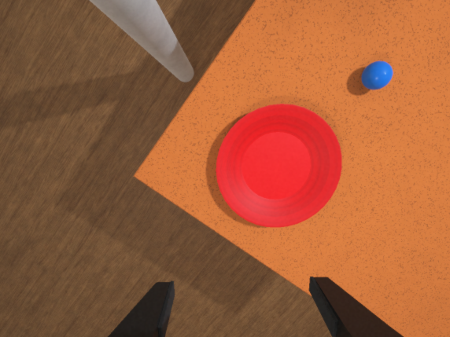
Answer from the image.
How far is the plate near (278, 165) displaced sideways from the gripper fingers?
3 in to the right
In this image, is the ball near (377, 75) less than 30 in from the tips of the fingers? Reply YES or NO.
YES
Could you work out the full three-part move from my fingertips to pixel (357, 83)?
8 in to the right; 5 in up; 12 in forward
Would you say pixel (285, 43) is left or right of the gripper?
right
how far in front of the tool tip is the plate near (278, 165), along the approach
about 12 in
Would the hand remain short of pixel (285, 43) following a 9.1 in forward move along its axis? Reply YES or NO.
YES
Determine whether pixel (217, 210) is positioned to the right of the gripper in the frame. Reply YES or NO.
NO
